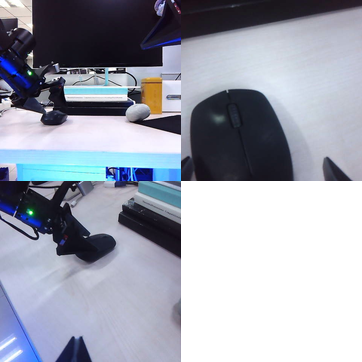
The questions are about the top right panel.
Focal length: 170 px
Counting only the direction the gripper points, the black mouse at (x=241, y=137) is ahead of the jaw tips by 0.7 in.
The lateral shift required before the jaws line up with the black mouse at (x=241, y=137) is 0.5 in left.
